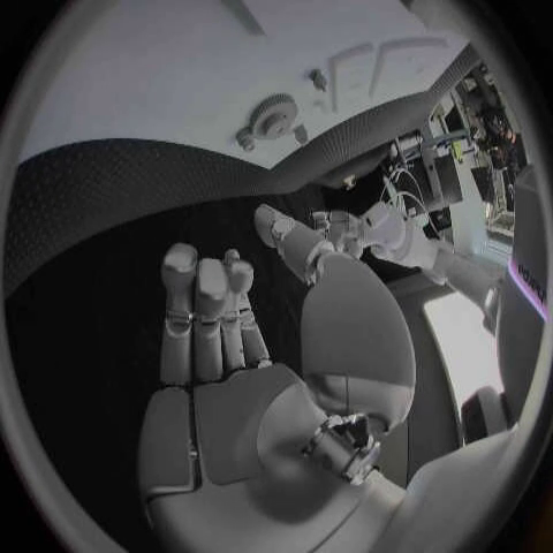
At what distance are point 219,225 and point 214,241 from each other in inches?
3.49

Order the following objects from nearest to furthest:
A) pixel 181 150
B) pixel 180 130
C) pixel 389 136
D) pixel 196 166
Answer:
pixel 180 130
pixel 181 150
pixel 196 166
pixel 389 136

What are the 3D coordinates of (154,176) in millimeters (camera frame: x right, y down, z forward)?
(-140, -96, 141)

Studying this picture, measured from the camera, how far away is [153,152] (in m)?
0.109

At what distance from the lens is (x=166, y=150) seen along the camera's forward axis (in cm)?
11.9

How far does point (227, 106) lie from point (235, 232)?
739mm

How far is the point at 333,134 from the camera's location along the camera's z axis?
0.907ft

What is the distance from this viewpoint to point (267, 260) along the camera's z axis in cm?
99.2

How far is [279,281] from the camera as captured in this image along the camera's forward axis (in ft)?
3.360

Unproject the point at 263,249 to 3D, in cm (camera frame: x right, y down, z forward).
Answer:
(-5.6, -13.8, 98.1)

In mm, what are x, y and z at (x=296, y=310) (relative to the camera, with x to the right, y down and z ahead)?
(175, 195, 1096)

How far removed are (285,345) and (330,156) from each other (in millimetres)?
812

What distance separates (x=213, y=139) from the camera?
14.7 centimetres

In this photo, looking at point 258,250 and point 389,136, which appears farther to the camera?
point 258,250

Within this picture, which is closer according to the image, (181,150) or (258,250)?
(181,150)

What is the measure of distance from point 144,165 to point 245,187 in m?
0.269

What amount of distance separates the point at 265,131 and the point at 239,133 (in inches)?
1.32

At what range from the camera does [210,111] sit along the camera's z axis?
0.106 m

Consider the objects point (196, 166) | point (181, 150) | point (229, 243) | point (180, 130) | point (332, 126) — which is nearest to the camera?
point (180, 130)

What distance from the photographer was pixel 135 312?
1.203 feet

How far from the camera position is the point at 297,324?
3.452 feet

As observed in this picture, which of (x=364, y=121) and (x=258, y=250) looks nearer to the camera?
(x=364, y=121)

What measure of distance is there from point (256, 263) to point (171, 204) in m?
0.683
